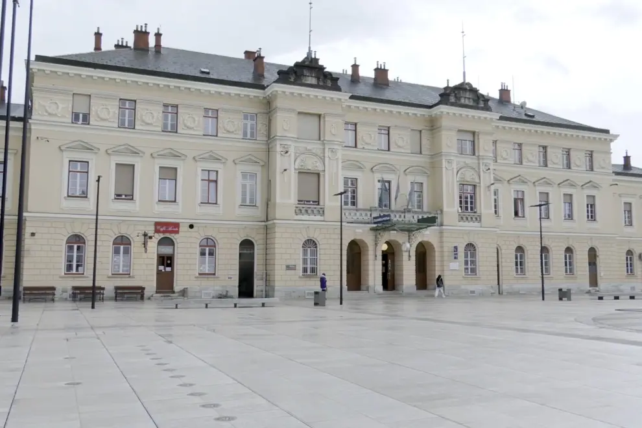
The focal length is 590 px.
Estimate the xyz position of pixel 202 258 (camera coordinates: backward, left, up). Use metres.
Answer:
(-34.56, 6.93, -2.59)

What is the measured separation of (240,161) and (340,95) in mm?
7448

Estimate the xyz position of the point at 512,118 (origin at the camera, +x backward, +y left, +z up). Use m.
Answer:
(-43.56, -14.07, 7.02)

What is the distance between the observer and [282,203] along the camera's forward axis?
34.9 m

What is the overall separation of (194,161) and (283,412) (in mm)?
29036

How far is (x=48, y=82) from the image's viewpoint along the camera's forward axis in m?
31.6

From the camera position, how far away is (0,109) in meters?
37.6

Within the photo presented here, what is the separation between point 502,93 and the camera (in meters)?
50.7

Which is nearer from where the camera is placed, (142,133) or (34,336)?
(34,336)

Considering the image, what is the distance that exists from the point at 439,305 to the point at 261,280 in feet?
37.3

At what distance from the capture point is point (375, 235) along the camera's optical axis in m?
37.7

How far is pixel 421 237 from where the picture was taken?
128 feet

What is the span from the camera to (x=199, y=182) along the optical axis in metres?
34.8

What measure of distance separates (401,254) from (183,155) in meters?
15.2

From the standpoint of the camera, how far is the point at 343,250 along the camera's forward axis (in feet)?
118

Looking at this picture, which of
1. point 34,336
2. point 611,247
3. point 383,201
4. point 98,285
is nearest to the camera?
point 34,336

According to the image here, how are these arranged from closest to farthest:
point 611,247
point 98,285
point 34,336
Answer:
point 34,336
point 98,285
point 611,247

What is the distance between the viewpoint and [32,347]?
12.5 metres

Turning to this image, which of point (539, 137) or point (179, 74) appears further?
point (539, 137)

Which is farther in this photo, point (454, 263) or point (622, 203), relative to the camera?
point (622, 203)

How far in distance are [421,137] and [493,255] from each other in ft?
31.3

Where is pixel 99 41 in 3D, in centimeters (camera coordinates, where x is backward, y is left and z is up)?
(-3900, 1456, 1136)

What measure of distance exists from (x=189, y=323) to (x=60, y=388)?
10.2 meters
